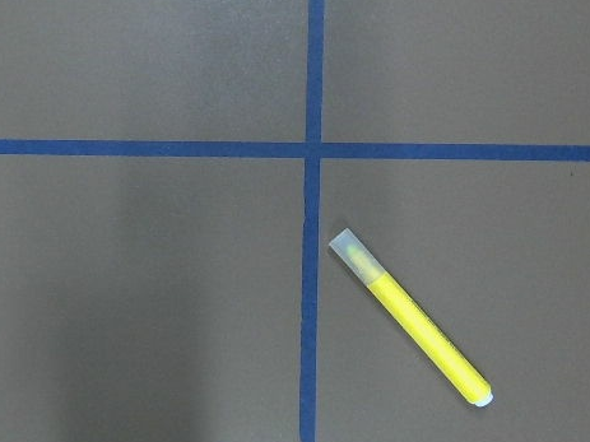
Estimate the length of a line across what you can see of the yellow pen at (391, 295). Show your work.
Actual size ≈ 13.3 cm
Edge pixels: (338, 235), (487, 403)
Size in the image = sqrt((487 - 338)^2 + (403 - 235)^2) = 225 px
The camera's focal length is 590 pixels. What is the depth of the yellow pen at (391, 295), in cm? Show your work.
Distance from the camera = focal length * actual size / size in the image = 590 * 13.3 / 225 = 34.9 cm
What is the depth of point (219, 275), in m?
0.374
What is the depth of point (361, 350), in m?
0.366
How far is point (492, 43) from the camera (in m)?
0.372
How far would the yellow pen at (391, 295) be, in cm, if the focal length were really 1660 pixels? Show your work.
Distance from the camera = focal length * actual size / size in the image = 1660 * 13.3 / 225 = 98.1 cm
